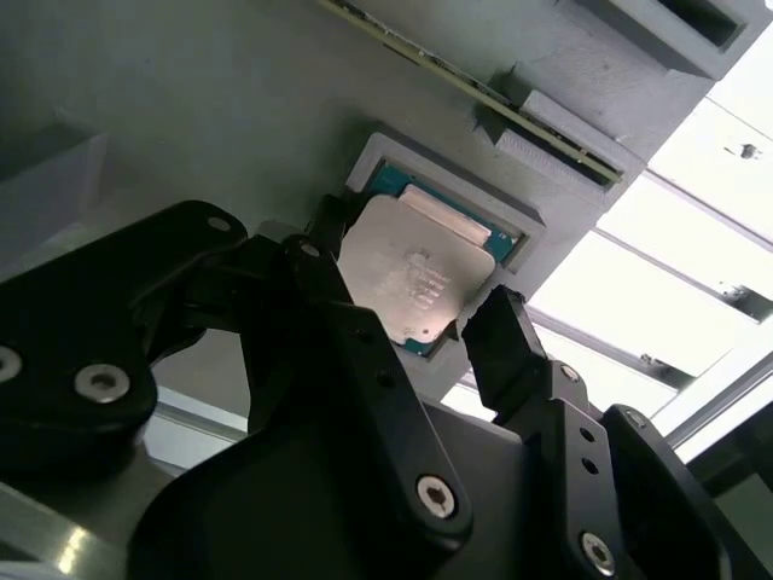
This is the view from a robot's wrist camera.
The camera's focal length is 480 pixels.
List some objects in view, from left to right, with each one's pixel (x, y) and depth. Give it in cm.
gray plastic block: [50, 181]; 12.5 cm
green RAM stick: [480, 91]; 10.8 cm
gray plastic block: [512, 215]; 13.7 cm
gray plastic block: [541, 108]; 10.9 cm
gray plastic block: [699, 38]; 10.0 cm

